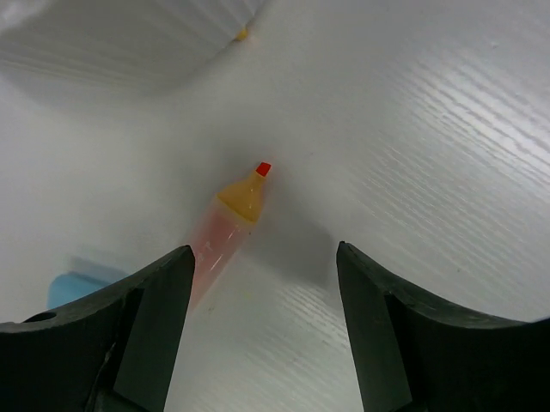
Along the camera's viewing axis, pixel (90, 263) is 0.19m out.
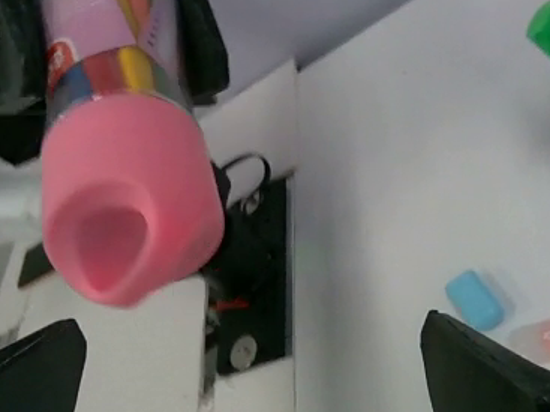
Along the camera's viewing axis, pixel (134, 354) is 0.61m out.
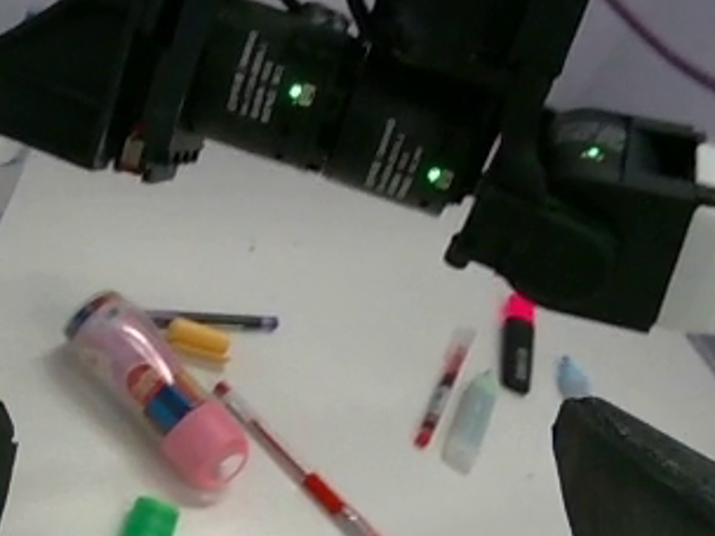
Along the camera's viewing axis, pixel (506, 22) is 0.31m out.
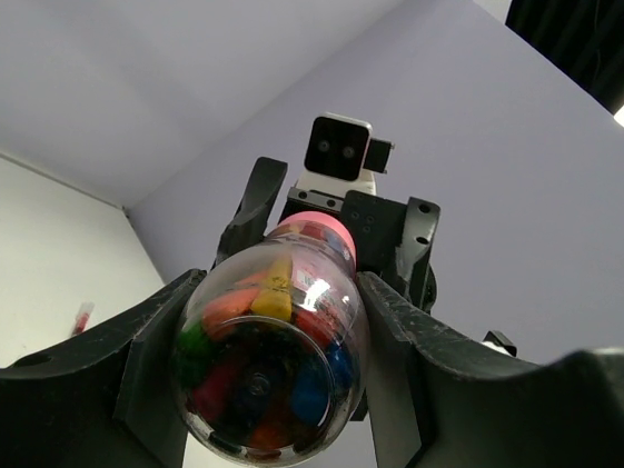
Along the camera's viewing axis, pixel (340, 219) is 0.28m out.
